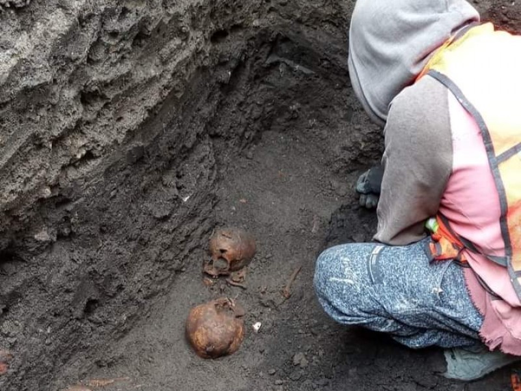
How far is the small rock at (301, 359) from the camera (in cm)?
243.8
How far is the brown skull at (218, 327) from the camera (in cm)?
251.0
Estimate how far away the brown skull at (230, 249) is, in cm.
276.8
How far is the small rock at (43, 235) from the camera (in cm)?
216.2
